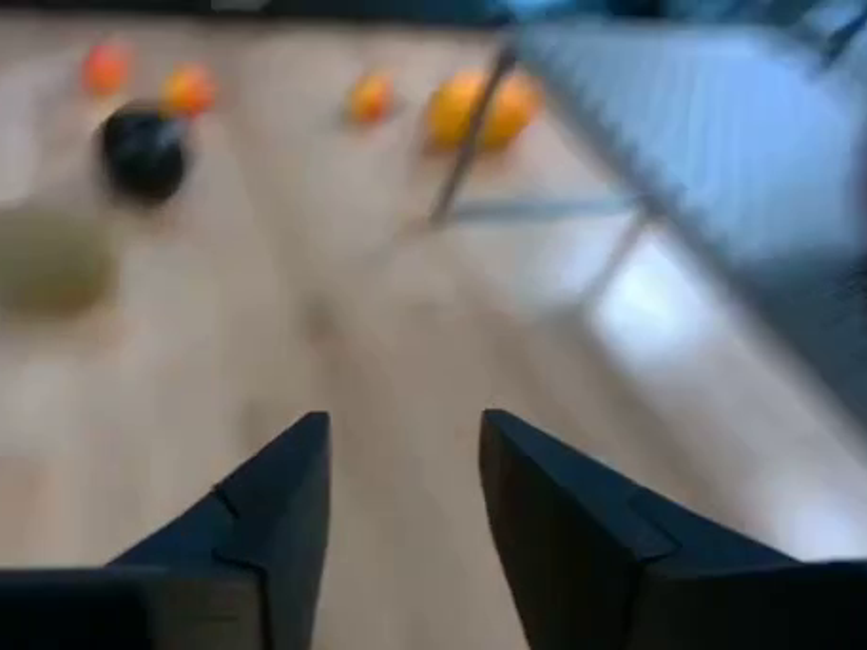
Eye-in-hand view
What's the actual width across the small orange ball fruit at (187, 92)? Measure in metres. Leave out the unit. 0.039
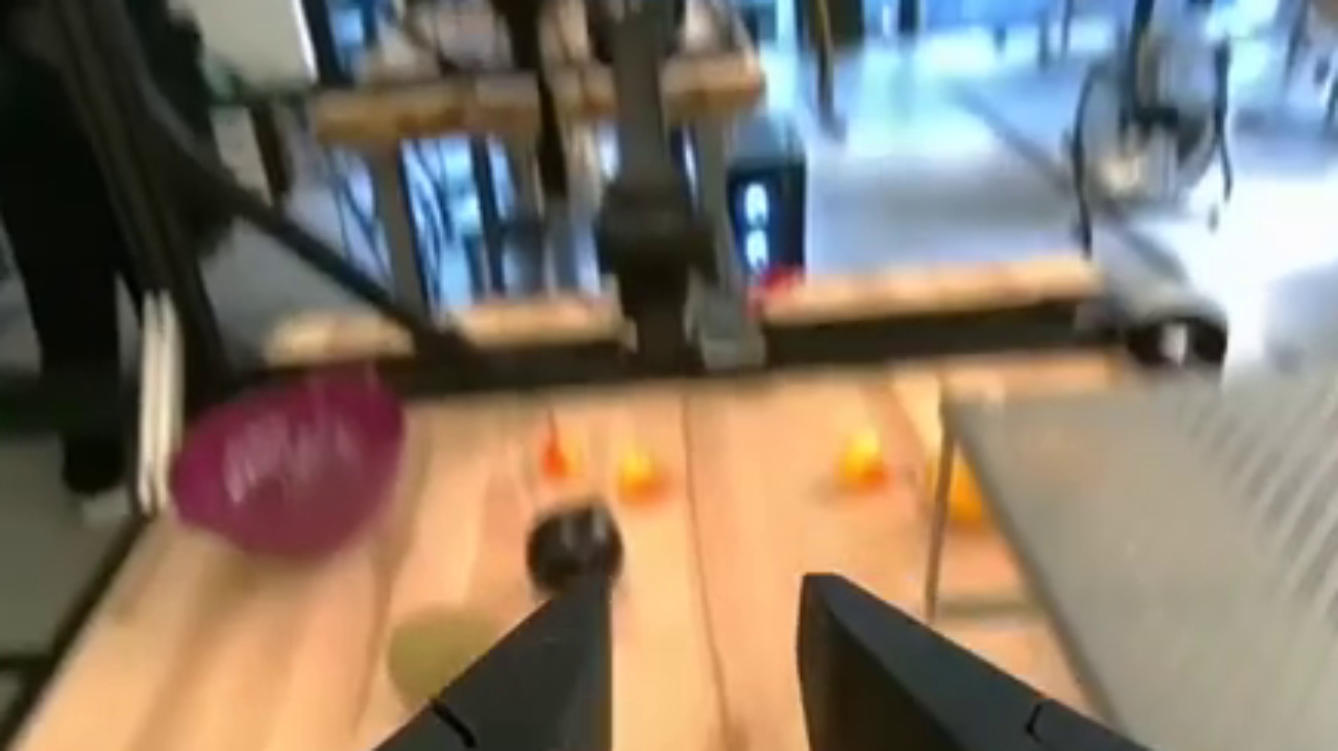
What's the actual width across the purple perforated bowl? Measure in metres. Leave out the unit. 0.140
